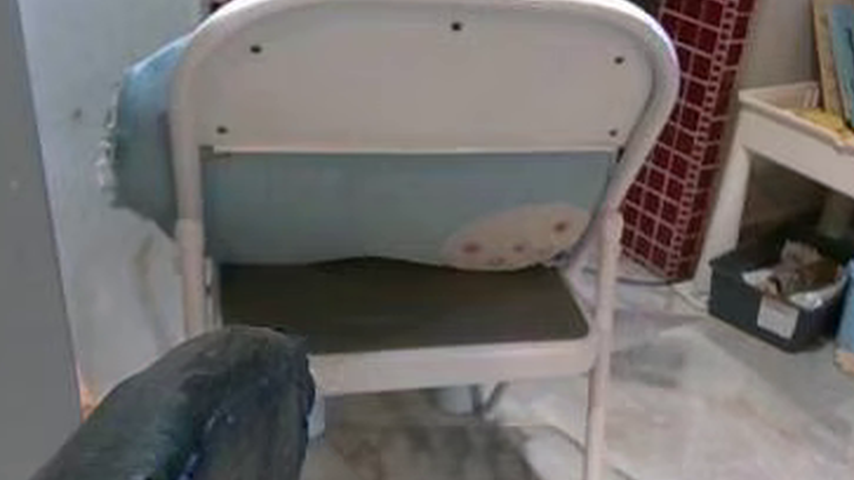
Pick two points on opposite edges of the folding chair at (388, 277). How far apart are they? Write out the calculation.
Actual span ≈ 43.7 cm
Opposite edges: (175, 242), (614, 314)
Span in pixels = √((614 − 175)² + (314 − 242)²) = 445 px
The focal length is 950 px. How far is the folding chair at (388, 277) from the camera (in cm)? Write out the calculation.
Distance from the camera = focal length × actual span / span in pixels = 950 × 43.7 / 445 = 93.3 cm
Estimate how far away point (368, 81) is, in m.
0.766
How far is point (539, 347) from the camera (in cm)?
95.7
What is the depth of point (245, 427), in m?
0.079
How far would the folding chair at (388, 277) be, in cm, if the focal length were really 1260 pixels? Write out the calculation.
Distance from the camera = focal length × actual span / span in pixels = 1260 × 43.7 / 445 = 123.7 cm
